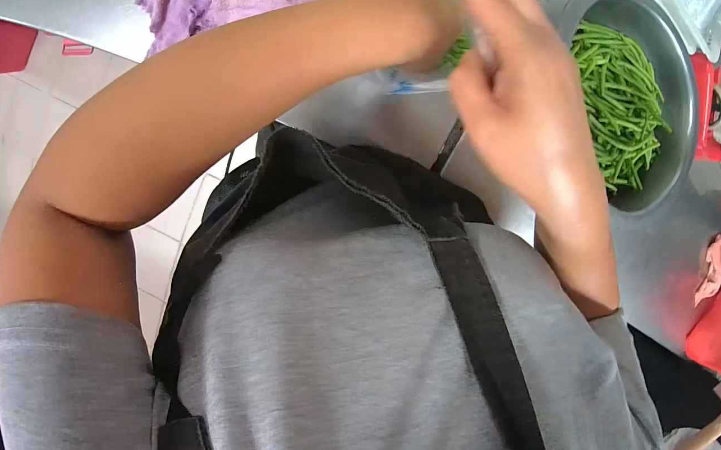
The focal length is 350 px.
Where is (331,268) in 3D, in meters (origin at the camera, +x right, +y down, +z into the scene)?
(-0.015, 0.022, 0.174)

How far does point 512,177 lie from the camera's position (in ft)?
0.519

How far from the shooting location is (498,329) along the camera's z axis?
15.7cm

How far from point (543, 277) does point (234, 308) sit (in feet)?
0.553

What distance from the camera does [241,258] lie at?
0.165 m

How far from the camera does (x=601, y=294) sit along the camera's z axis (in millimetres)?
226

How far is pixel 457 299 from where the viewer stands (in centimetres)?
16.4

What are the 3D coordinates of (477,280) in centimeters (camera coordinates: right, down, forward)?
(6.1, 2.9, 17.2)

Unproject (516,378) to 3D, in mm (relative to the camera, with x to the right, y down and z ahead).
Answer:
(74, 73, 141)

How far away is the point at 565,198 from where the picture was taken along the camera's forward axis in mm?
155

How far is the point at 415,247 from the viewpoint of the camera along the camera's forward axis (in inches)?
7.78

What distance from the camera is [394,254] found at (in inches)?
7.51

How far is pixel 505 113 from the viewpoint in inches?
5.64
